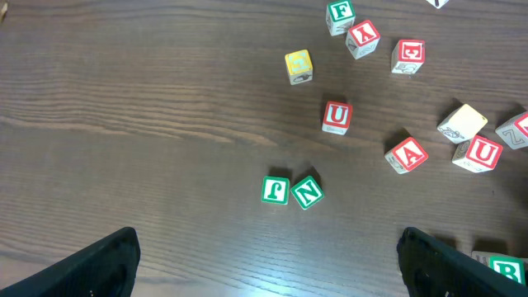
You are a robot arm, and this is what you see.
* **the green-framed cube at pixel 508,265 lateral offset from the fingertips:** right: 24.3 cm
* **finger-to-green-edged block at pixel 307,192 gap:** 21.9 cm
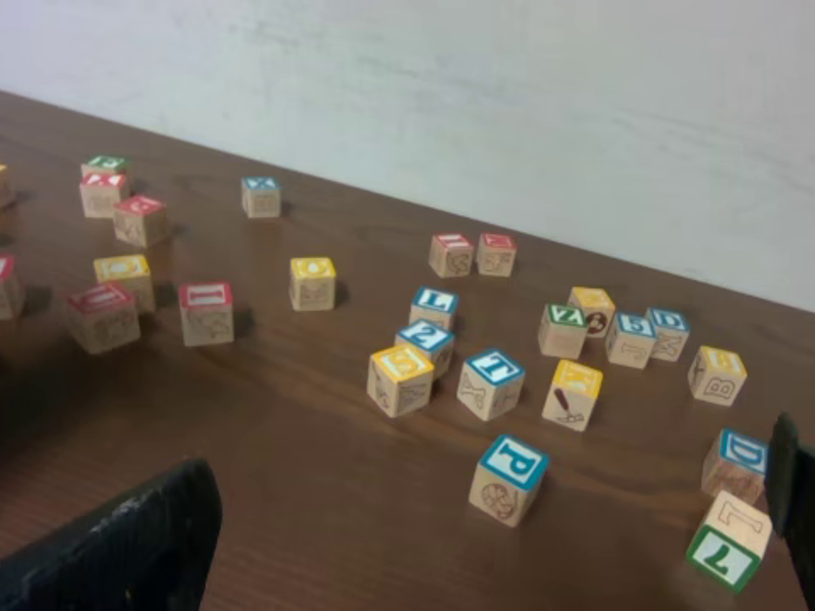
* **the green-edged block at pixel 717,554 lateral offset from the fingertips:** right: 11.9 cm
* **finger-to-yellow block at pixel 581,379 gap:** 27.4 cm
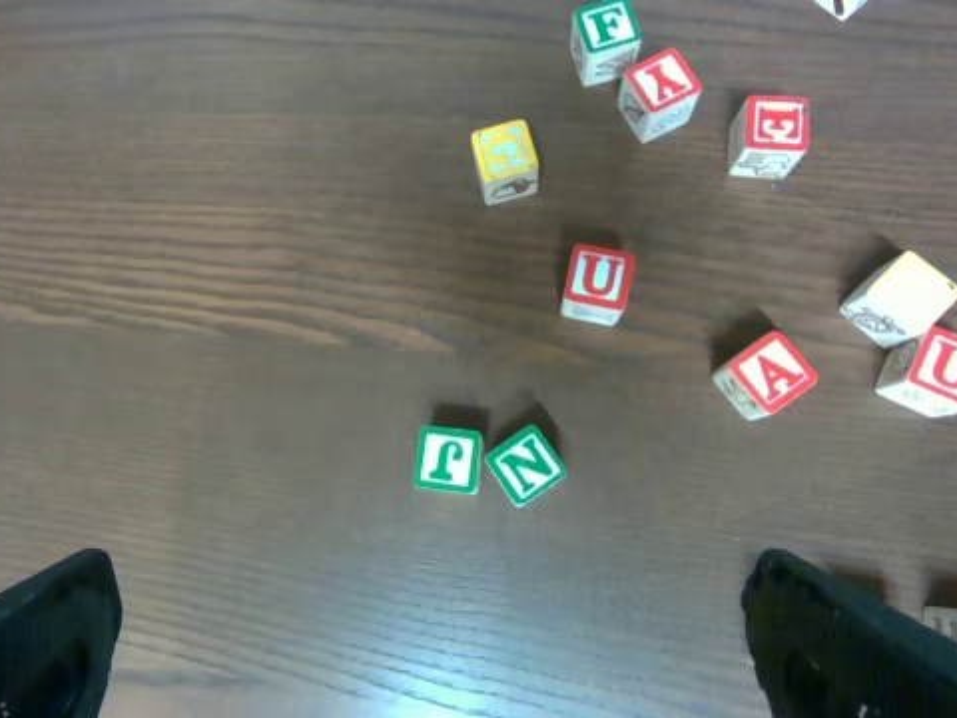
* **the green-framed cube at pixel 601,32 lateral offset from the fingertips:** right: 9.5 cm
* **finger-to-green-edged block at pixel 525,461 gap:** 22.0 cm
